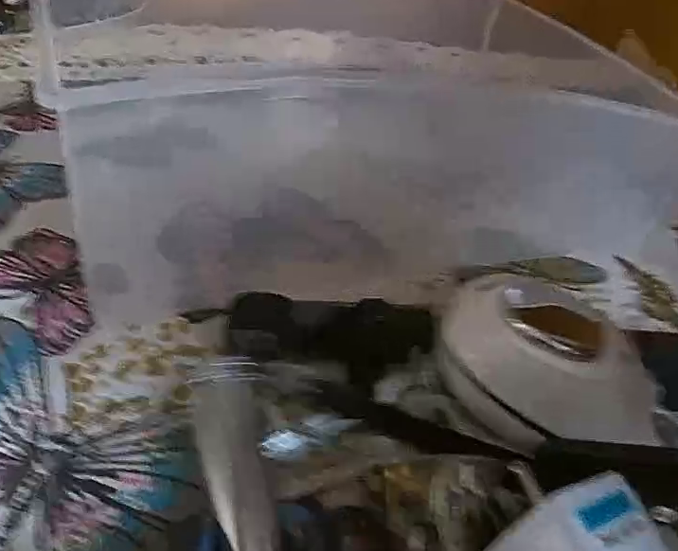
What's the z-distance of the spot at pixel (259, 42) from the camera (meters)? Close to 0.325 meters.
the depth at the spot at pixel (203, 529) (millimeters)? It's roughly 101 millimeters from the lens.
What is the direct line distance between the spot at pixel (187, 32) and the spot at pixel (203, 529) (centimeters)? That's roughly 27.4 centimeters.
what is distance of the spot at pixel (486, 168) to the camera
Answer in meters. Looks like 0.177 meters.
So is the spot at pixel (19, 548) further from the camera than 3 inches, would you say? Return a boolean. True
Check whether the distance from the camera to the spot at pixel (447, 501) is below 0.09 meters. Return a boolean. False
